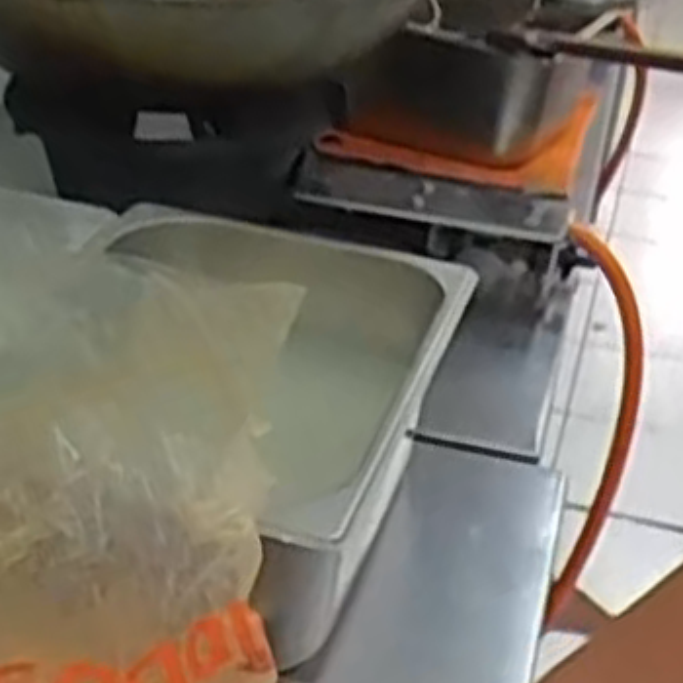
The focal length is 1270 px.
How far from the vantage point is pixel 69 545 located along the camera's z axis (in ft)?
1.619

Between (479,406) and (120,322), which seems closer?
(120,322)

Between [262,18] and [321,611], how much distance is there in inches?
17.94

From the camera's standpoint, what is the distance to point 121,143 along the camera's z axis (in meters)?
1.155

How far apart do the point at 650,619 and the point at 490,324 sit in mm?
744

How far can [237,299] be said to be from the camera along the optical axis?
21.10 inches

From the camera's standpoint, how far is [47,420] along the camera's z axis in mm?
501

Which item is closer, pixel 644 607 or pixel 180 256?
pixel 644 607

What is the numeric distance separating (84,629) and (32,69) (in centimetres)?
68.8

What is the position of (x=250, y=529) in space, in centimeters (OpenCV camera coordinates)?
(-3.9, 8.0, 53.9)

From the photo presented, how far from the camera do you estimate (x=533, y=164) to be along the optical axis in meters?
1.467

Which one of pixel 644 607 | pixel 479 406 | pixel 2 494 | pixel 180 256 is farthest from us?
pixel 479 406

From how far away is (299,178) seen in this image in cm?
118.9

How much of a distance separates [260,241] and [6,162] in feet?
2.327

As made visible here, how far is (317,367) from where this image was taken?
971 millimetres

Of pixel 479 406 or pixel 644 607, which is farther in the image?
pixel 479 406

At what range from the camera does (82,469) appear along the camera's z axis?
0.511 m

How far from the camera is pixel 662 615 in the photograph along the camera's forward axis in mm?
383

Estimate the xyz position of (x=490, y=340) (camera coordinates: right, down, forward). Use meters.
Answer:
(0.130, -0.001, 1.106)

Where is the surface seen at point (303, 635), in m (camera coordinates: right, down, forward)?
(-0.022, 0.171, 0.737)

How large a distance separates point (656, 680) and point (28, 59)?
857mm

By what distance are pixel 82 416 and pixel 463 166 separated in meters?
0.970

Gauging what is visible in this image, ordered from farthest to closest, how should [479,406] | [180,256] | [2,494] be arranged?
1. [479,406]
2. [180,256]
3. [2,494]
